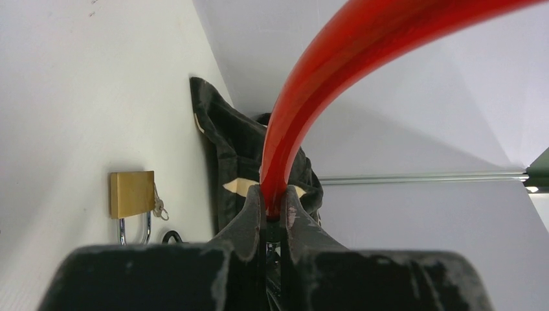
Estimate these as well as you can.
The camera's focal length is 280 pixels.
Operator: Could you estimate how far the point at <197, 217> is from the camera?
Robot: About 50.7 centimeters
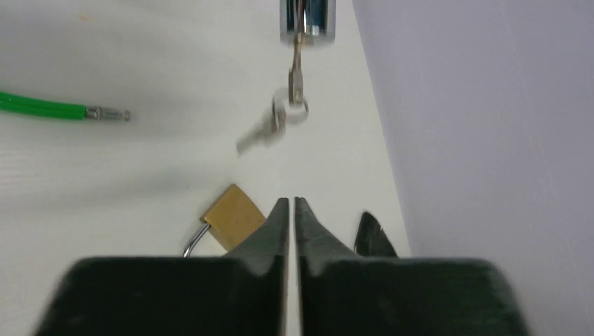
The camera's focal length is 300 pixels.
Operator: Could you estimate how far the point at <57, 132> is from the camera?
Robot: About 22.3 centimeters
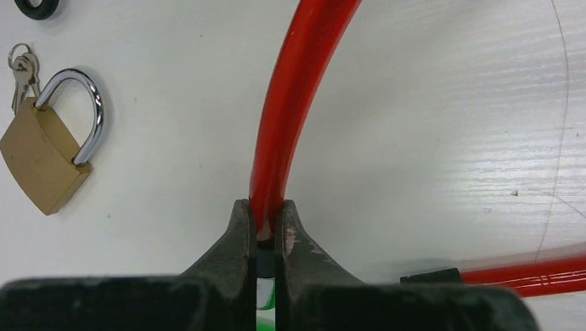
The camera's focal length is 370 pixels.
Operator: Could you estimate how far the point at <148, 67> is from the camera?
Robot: About 21.0 centimeters
